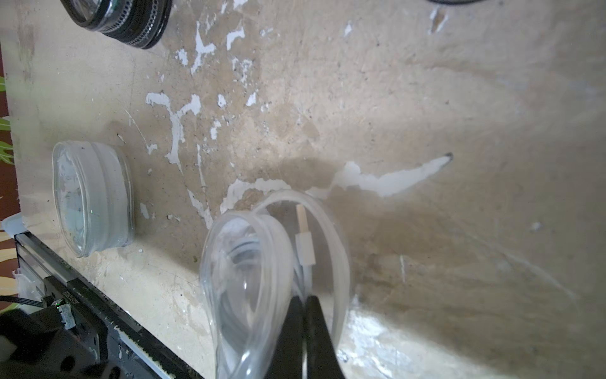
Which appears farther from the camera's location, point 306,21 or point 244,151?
point 244,151

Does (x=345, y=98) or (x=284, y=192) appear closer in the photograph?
(x=345, y=98)

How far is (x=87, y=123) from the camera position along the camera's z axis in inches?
9.63

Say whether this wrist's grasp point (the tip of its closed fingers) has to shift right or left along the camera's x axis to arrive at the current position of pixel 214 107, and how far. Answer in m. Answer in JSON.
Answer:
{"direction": "left", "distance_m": 0.062}

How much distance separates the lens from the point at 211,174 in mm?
158

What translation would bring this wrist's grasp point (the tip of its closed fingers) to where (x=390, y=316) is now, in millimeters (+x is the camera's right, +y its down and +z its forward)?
(45, 10, 13)

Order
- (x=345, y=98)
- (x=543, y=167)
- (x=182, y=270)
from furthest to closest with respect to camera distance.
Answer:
(x=182, y=270) > (x=345, y=98) > (x=543, y=167)

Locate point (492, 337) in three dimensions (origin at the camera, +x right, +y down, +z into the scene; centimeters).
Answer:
(8.1, 5.8, 8.9)

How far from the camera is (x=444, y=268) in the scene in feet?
0.311

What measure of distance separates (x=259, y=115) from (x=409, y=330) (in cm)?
13.6

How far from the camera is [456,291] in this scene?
9.4cm

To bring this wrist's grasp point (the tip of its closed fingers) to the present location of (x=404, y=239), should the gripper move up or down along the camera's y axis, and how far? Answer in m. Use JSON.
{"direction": "up", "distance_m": 0.028}

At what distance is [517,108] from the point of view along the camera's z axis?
7.9 centimetres

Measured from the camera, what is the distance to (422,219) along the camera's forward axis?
0.097 metres

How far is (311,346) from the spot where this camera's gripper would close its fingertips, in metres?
0.028

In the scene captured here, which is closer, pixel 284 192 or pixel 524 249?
pixel 524 249

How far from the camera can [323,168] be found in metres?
0.116

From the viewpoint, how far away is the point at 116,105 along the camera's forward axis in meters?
0.211

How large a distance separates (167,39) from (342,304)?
217 millimetres

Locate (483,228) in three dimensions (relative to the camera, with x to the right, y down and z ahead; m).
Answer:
(0.075, 0.015, 0.087)

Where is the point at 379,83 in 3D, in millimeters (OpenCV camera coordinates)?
(36, -46, 99)

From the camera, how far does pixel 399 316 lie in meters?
0.106

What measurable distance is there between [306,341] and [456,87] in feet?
0.354

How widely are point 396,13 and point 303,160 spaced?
0.075m

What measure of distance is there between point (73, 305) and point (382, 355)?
423mm

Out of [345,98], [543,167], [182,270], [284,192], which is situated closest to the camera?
[543,167]
